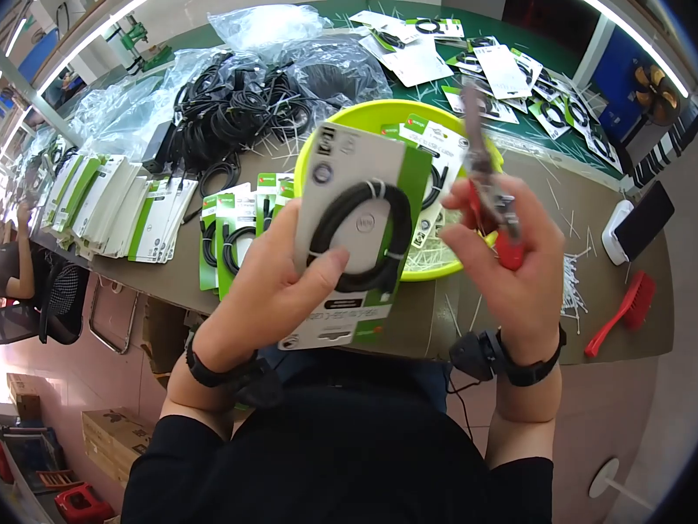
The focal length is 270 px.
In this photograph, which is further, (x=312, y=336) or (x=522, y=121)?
(x=522, y=121)

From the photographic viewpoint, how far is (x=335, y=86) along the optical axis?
0.464 metres

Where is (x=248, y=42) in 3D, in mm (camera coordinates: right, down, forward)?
(-283, -640, 545)

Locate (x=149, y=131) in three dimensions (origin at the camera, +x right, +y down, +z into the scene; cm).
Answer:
(-53.6, -35.5, 51.3)

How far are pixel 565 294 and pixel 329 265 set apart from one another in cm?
42.5

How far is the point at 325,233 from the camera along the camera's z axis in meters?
0.172

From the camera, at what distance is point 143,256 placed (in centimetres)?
41.3

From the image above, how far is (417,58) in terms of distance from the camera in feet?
1.659

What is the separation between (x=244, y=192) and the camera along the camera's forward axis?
1.363 feet

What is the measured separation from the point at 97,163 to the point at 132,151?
0.092 m

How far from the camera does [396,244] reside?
205 mm

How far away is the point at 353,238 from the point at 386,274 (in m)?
0.042

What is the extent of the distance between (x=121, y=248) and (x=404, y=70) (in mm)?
730

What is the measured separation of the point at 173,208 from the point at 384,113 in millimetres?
428

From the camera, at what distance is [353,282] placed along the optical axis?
0.635 feet

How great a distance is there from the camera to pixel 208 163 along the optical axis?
1.486 ft

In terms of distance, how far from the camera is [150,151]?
1.519ft

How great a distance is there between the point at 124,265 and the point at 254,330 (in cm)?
49.0

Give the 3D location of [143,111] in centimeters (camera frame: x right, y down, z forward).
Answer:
(-56.9, -42.1, 49.2)
